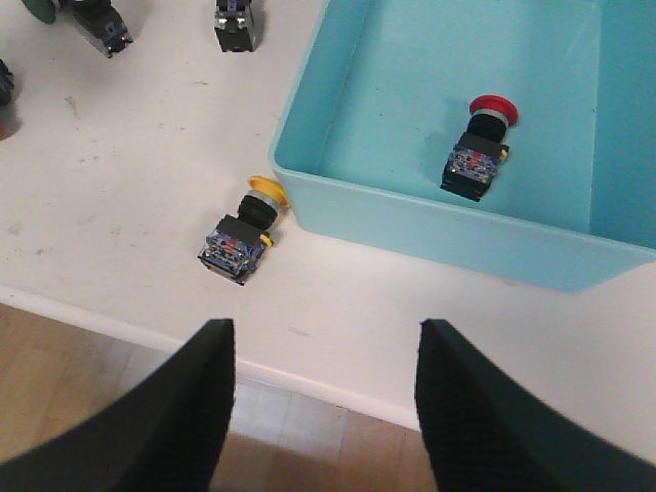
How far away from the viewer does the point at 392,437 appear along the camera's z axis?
3.652ft

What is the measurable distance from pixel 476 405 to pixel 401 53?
43.9 cm

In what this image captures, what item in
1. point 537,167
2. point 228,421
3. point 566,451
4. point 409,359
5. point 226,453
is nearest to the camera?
point 566,451

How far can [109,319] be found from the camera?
14.77 inches

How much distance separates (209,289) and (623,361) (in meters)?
0.304

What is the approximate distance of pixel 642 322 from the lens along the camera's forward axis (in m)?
0.371

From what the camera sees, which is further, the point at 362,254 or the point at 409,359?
the point at 362,254

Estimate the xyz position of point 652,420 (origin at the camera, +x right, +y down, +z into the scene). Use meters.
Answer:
(0.223, 0.127, 0.346)

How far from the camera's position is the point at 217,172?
427 mm

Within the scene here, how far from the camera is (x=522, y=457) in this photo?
0.210ft

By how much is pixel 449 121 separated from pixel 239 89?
0.191 m

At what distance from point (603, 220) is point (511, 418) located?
1.170ft

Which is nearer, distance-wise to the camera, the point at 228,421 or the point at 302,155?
the point at 228,421

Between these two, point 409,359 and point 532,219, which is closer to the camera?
point 409,359

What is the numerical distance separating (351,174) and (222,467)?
2.930ft

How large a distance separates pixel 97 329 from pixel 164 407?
0.334 meters

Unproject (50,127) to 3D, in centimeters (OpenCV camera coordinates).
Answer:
(-24.0, -9.3, 44.7)

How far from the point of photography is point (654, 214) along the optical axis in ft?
1.017

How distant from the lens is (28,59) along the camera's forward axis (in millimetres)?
478

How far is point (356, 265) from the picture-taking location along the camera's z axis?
391 mm

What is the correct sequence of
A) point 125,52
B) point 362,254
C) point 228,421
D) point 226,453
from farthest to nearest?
1. point 226,453
2. point 125,52
3. point 362,254
4. point 228,421

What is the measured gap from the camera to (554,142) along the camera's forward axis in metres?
0.434

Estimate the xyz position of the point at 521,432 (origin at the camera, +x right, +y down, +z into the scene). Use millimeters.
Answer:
(27, 28, 71)
